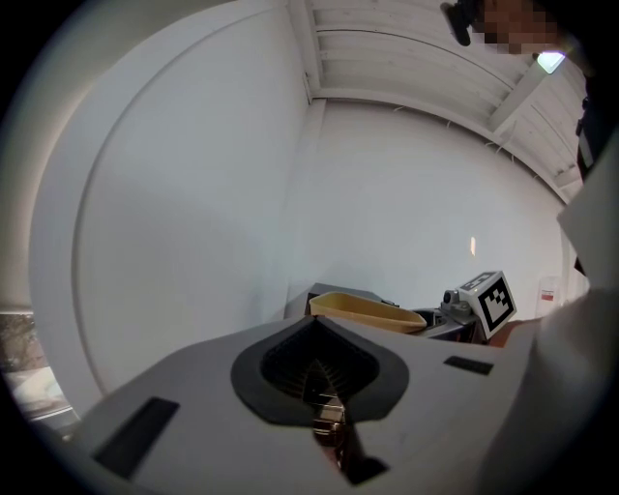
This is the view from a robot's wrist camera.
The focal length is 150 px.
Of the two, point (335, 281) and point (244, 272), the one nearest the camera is point (244, 272).
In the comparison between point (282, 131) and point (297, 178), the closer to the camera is point (282, 131).
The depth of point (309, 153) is 41.2 inches.
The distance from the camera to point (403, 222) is 36.1 inches.
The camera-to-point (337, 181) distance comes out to 40.1 inches.
